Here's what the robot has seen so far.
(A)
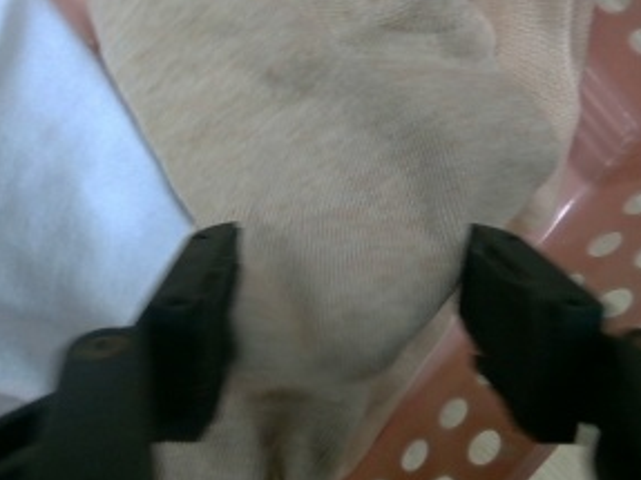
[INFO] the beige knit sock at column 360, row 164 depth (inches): 3.8
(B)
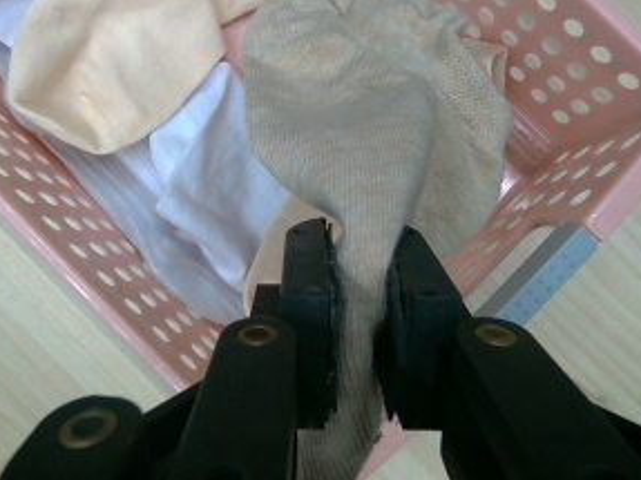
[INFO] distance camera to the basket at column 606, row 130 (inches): 8.5
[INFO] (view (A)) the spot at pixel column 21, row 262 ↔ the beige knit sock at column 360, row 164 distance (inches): 3.1
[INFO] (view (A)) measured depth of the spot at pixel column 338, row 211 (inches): 3.8
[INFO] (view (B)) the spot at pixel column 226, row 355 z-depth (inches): 2.6
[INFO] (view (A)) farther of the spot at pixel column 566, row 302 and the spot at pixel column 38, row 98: spot at pixel column 38, row 98
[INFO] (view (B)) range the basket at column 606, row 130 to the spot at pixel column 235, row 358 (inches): 8.4
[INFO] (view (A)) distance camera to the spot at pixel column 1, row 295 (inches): 4.0
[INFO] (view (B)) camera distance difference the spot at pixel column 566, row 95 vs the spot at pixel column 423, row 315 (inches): 5.8
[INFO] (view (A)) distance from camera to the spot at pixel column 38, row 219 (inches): 4.3
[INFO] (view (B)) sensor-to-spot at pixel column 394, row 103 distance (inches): 4.5
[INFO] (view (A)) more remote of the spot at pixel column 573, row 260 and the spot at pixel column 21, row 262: spot at pixel column 573, row 260
